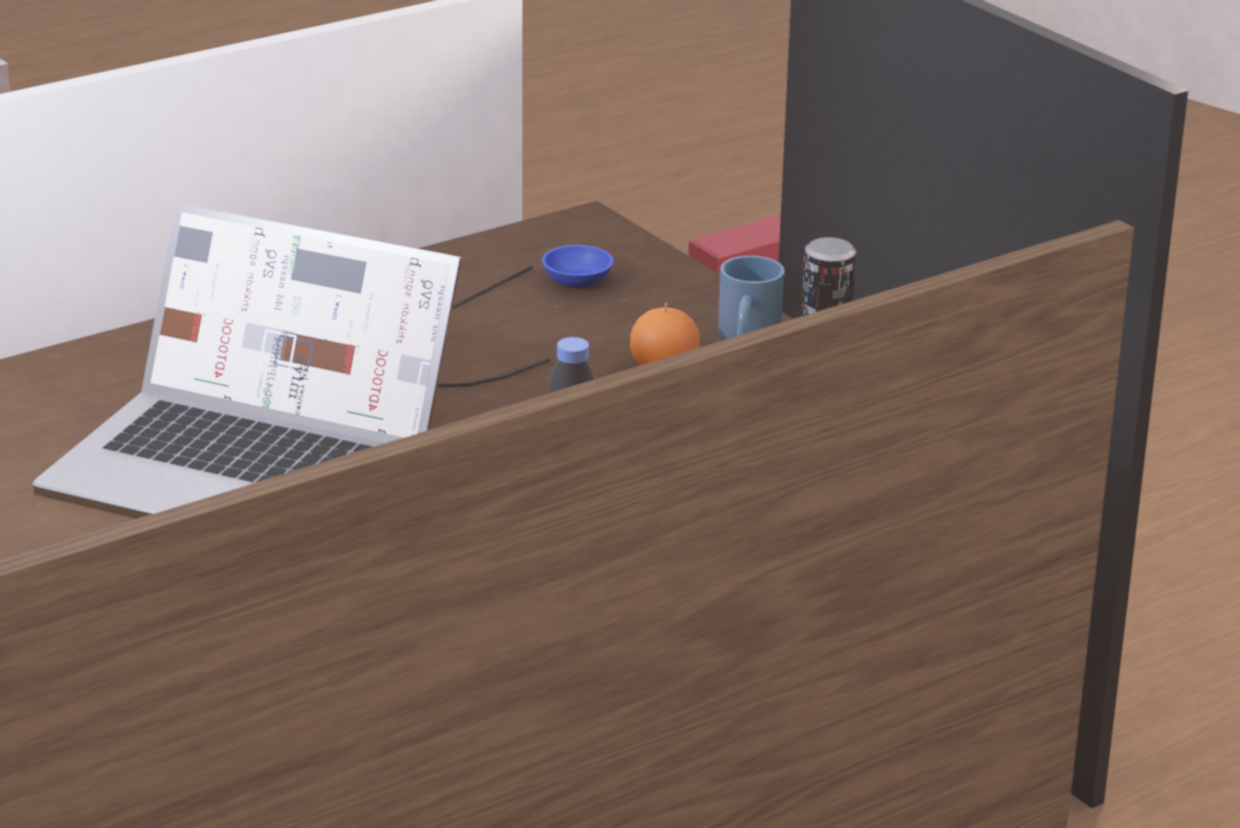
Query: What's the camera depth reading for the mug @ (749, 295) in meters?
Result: 2.98 m
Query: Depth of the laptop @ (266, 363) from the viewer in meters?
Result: 2.88 m
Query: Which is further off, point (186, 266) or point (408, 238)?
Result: point (408, 238)
